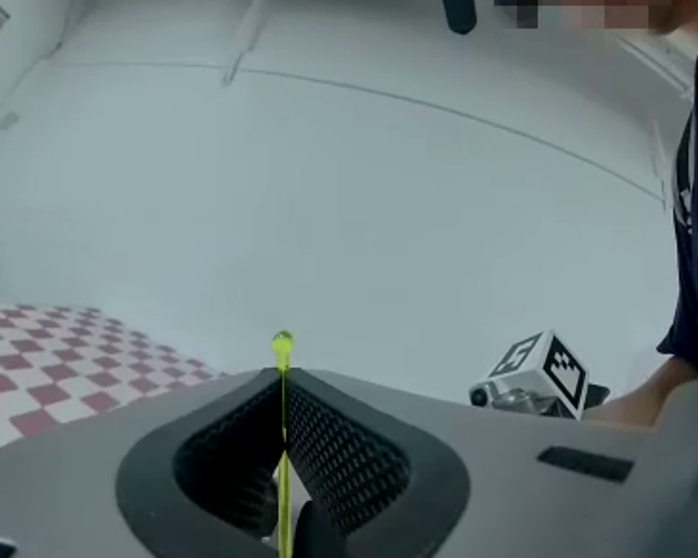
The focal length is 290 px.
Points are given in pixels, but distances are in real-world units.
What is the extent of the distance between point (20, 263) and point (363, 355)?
1859 mm

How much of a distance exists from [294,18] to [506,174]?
1.443 m

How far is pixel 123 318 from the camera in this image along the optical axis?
1013 mm

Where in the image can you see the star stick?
(283, 446)

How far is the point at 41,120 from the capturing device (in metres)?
1.010

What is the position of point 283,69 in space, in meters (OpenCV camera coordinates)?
(-0.291, -1.050, 1.176)

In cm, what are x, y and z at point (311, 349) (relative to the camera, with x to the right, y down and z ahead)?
(-13.5, 27.0, 109.5)

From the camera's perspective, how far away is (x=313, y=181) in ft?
3.751

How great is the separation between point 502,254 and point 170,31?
223.4 centimetres

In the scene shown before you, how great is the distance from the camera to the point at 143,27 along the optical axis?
3.688ft

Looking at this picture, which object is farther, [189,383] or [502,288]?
[502,288]

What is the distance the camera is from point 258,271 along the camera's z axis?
109.4 cm

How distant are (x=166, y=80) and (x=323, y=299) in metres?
1.439

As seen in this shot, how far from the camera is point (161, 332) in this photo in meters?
1.034

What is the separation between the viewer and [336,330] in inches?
43.68

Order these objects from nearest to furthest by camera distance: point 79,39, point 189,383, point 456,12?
point 456,12 → point 189,383 → point 79,39

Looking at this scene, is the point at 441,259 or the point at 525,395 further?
the point at 441,259

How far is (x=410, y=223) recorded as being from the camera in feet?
3.838
